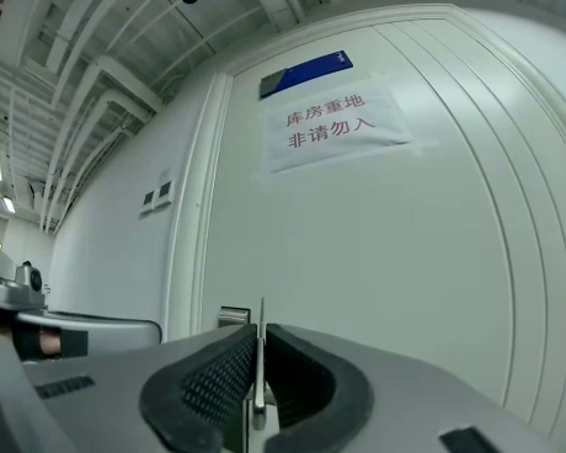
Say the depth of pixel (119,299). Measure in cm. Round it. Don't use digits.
Fifty-two centimetres
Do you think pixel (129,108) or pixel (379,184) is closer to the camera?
Pixel (379,184)
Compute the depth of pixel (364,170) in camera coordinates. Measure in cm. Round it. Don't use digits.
Thirty-two centimetres
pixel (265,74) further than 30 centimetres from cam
Yep
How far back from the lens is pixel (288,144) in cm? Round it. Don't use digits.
Forty-one centimetres
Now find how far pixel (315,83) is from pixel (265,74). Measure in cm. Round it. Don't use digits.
Twenty-four centimetres
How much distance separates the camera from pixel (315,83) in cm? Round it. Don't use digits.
Forty-five centimetres
